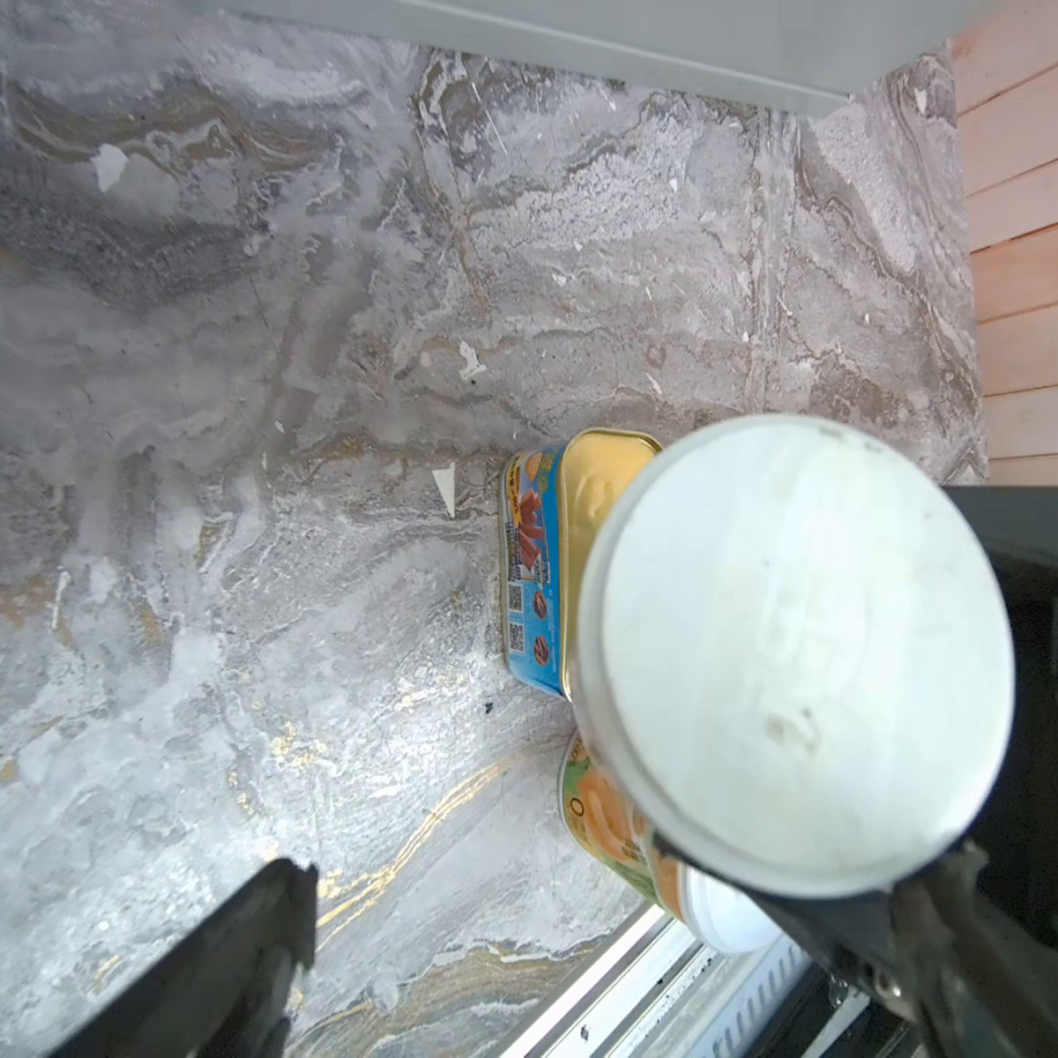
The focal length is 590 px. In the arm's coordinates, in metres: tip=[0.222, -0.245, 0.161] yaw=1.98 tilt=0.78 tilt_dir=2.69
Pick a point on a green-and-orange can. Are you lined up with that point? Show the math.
Green-and-orange can: pixel (614, 825)
Where the gripper would land if lowered vertically: (337, 704)
Error right in the picture ≈ 0.097 m
Error up in the picture ≈ -0.054 m
Picture right, in the arm's axes = (cos(yaw), sin(yaw)) = (cos(1.98), sin(1.98)) = (-0.398, 0.917)
Picture up, in the arm's axes = (-sin(yaw), cos(yaw)) = (-0.917, -0.398)
Move = error right × picture right + error up × picture up = 0.097 × (-0.398, 0.917) + (-0.054) × (-0.917, -0.398) = (0.011, 0.110) m
Goal = tip + move = (0.222, -0.245) + (0.011, 0.110) = (0.233, -0.135) m
Length of the move = √(0.011² + 0.110²) = 0.111 m
Lined up (within 0.02 m)? 0.111 ≥ 0.02, so no
